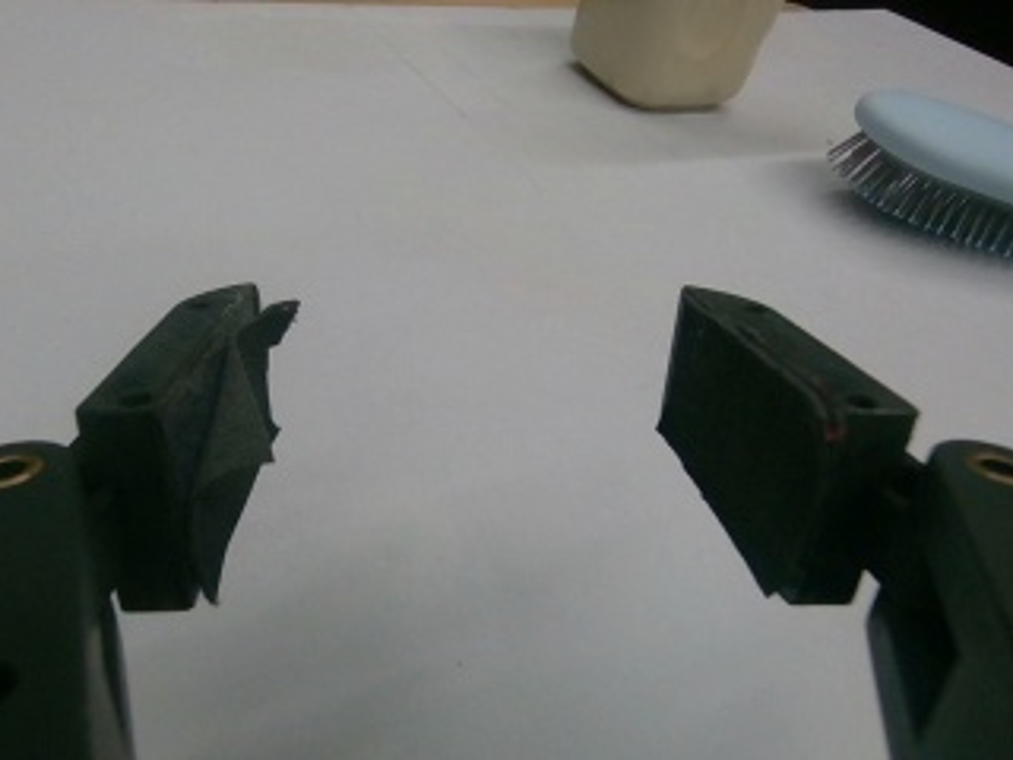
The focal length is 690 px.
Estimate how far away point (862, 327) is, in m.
0.249
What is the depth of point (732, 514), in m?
0.095
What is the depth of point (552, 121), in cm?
33.6
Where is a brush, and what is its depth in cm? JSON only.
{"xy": [954, 169], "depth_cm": 27.8}
